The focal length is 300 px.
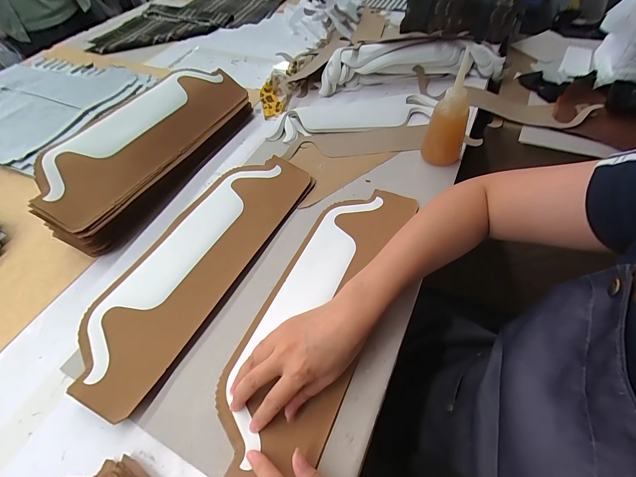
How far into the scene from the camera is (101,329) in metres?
0.364

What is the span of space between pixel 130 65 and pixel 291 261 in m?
0.706

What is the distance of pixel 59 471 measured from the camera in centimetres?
30.2

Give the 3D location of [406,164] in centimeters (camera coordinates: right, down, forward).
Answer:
(16.2, -13.5, 53.8)

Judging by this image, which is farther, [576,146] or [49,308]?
[576,146]

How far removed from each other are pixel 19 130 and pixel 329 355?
2.634ft

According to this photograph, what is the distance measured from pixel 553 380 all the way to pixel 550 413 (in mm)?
26

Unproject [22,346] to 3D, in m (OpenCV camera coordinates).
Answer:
(-0.378, 0.138, 0.379)

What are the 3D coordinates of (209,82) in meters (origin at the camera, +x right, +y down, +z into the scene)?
(-0.214, -0.309, 0.584)

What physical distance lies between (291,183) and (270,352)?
0.294m

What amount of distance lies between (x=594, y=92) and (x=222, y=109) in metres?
0.790

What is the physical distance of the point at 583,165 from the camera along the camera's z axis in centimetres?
29.1

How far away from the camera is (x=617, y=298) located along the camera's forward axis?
0.225 meters

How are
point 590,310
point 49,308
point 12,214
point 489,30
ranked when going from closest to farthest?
point 590,310 < point 49,308 < point 12,214 < point 489,30

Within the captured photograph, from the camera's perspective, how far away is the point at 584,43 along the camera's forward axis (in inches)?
31.25

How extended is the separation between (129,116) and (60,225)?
0.224 m

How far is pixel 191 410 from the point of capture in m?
0.329

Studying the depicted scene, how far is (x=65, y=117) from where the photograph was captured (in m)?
0.645

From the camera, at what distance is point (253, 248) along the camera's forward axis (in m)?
0.459

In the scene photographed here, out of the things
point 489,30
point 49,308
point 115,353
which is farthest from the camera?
point 489,30

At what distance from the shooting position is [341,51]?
2.241 ft

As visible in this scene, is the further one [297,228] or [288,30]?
[288,30]

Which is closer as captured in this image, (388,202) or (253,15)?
(388,202)
